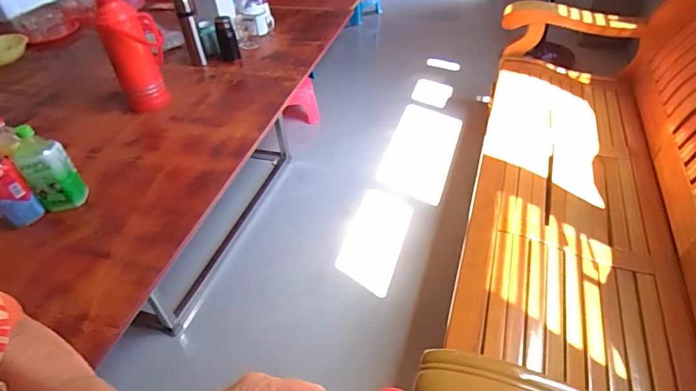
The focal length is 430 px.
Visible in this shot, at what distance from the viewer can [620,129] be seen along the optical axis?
1.518 m

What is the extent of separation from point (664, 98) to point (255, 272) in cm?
150.9

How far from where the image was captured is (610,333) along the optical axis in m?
0.969

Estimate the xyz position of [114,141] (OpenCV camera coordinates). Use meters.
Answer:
(-0.705, -0.164, 1.286)

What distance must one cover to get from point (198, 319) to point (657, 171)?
150.9cm

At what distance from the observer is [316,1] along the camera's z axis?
7.021 feet

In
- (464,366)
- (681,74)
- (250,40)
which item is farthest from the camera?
(250,40)

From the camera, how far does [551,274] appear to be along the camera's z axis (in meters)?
1.073

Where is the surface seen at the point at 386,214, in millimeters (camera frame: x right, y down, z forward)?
(153, 75, 1692)

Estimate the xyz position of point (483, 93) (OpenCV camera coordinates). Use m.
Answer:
(0.732, -0.550, 2.274)

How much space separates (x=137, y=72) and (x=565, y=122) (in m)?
1.457

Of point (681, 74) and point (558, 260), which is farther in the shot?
point (681, 74)

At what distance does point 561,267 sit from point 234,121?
100.3cm

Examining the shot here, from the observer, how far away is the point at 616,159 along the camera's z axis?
1.413 m

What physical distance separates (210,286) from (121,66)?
755 millimetres

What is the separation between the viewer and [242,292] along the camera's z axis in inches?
57.03

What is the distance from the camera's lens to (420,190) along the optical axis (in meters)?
1.845

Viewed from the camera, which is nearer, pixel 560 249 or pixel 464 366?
pixel 464 366

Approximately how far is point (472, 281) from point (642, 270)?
440 millimetres

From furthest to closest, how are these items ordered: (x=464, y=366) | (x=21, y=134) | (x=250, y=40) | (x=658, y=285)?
1. (x=250, y=40)
2. (x=658, y=285)
3. (x=21, y=134)
4. (x=464, y=366)

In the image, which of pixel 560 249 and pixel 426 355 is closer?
pixel 426 355

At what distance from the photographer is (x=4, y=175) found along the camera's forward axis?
0.929 metres

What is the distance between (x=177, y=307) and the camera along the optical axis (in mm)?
1379
